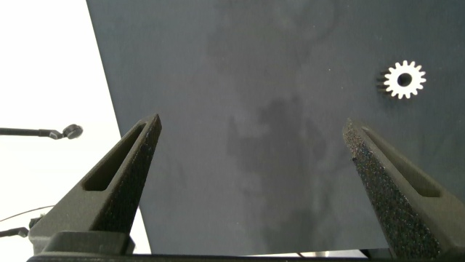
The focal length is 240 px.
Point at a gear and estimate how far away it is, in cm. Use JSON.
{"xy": [404, 76], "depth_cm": 27.5}
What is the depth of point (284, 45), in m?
0.312
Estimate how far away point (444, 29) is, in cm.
27.4
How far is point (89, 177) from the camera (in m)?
0.080
